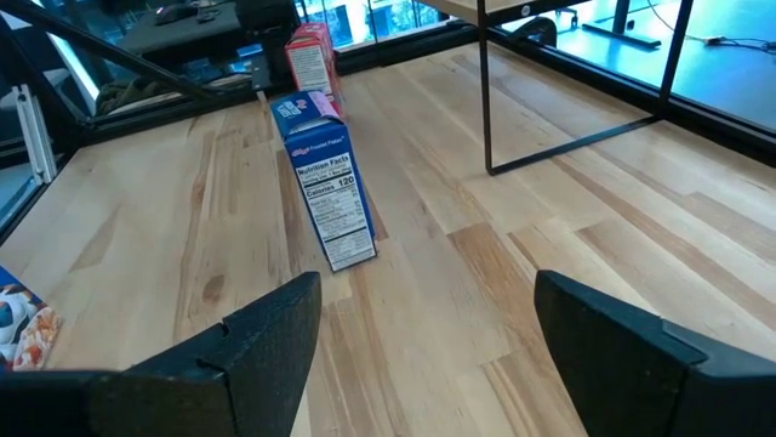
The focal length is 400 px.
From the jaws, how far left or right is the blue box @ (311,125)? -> 6.5 centimetres left
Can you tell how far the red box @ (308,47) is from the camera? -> 43.4 centimetres
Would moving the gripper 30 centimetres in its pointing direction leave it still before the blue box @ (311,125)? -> No
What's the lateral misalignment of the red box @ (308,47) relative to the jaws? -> 10.8 centimetres left
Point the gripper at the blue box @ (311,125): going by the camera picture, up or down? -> Up
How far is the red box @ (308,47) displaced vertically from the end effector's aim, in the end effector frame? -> 7.9 centimetres up
